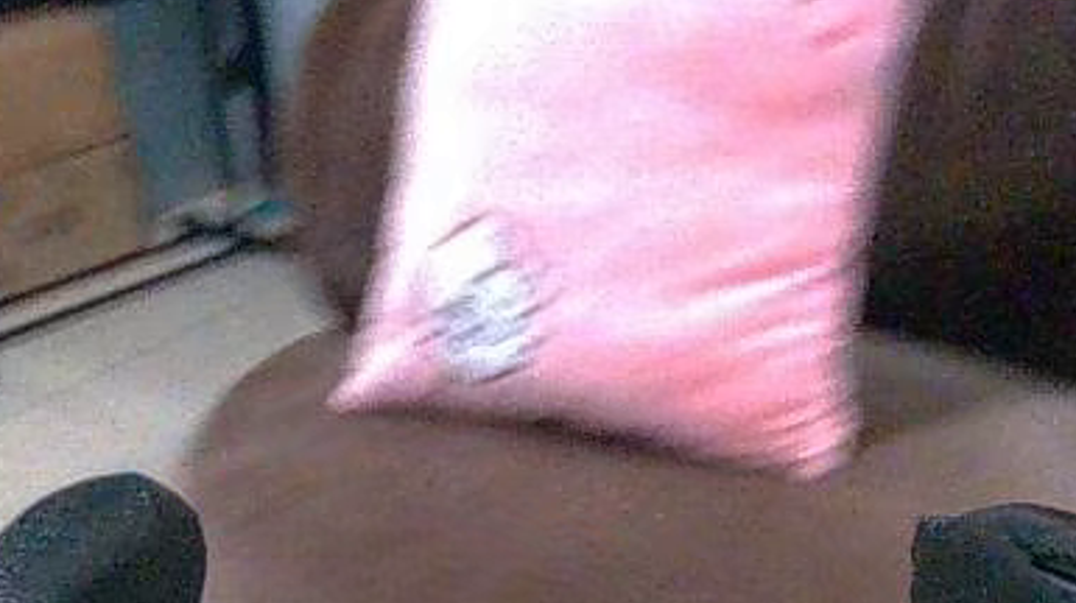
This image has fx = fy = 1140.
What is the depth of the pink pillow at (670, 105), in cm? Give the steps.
Real size: about 25.3 cm
Edges: (409, 57), (882, 144)
Size in pixels = sqrt((882 - 409)^2 + (144 - 57)^2) = 481 px
Distance from the camera = focal length * real size / size in pixels = 1140 * 25.3 / 481 = 60.0 cm
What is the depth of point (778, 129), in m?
0.548
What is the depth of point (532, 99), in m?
0.573
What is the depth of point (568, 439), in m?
0.616
